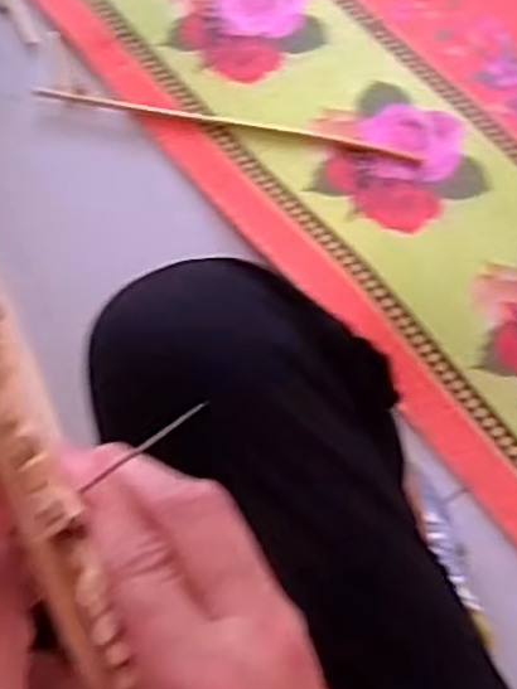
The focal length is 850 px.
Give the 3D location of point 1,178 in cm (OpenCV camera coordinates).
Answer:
(-24.0, -15.6, 77.1)

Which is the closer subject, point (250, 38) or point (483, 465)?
point (483, 465)

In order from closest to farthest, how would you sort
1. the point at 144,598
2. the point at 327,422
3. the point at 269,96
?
the point at 144,598
the point at 327,422
the point at 269,96

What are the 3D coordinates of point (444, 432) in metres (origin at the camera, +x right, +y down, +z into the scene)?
(0.161, 0.074, 0.772)

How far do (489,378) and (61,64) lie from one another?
53.2cm

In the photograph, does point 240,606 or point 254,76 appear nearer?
point 240,606

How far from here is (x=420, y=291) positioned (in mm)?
797

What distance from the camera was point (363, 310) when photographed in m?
0.771

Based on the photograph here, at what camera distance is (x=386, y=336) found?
77.0cm

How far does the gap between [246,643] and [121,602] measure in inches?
1.34

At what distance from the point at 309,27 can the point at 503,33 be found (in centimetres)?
20.7

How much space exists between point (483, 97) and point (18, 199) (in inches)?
18.84

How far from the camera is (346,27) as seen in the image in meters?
0.892

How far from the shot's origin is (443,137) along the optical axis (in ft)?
2.767

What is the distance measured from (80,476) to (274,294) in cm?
17.6

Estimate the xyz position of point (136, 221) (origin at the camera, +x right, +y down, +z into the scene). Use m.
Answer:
(-0.117, -0.119, 0.804)

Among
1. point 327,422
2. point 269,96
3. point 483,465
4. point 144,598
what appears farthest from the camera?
point 269,96

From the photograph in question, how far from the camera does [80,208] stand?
0.793 meters

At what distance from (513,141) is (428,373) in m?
0.259

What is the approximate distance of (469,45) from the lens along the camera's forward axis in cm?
89.3

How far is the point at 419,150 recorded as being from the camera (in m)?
0.835

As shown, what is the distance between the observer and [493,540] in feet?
2.438
